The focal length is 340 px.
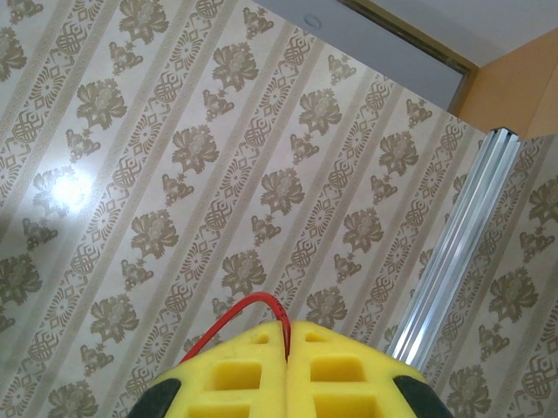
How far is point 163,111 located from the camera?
1.579 ft

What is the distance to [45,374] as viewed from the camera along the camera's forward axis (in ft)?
1.549

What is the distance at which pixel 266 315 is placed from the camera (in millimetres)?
514

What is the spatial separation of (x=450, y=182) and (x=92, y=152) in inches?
21.44

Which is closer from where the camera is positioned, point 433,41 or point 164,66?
point 164,66

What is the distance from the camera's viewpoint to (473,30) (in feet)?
6.025

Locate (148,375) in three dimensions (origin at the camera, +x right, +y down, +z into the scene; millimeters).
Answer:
(-194, 244, 493)

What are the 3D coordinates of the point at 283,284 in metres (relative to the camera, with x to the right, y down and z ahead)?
(0.003, 0.115, 0.518)

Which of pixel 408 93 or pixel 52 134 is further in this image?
pixel 408 93

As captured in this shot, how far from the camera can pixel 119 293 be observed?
48.3 centimetres

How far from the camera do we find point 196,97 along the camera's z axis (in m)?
0.487

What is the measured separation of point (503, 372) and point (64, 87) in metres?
0.664

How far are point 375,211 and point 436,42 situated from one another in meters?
1.971

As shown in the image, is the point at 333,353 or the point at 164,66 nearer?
the point at 333,353

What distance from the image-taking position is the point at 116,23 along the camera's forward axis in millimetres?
466

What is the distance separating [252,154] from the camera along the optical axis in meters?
0.503

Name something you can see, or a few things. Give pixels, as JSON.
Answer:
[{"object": "red cable", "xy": [255, 297]}]

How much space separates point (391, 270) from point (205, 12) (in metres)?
0.479
